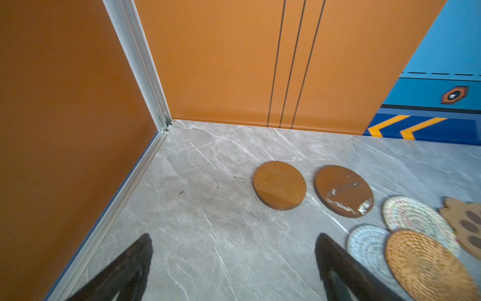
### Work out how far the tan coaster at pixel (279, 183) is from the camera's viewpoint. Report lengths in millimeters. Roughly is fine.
357 millimeters

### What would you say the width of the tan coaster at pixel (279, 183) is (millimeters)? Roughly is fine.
107 millimeters

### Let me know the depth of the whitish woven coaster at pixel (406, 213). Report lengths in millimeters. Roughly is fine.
315 millimeters

